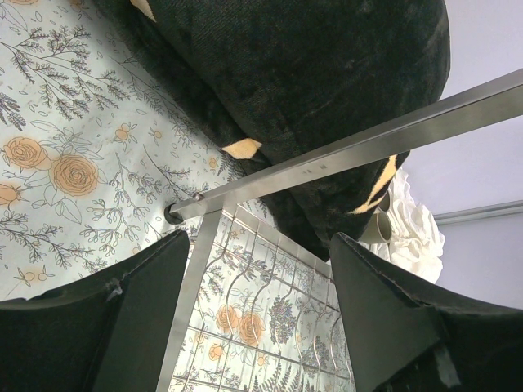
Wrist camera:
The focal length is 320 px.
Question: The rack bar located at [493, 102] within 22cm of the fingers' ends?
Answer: Yes.

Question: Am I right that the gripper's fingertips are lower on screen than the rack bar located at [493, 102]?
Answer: Yes.

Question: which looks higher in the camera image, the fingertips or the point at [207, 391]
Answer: The fingertips.

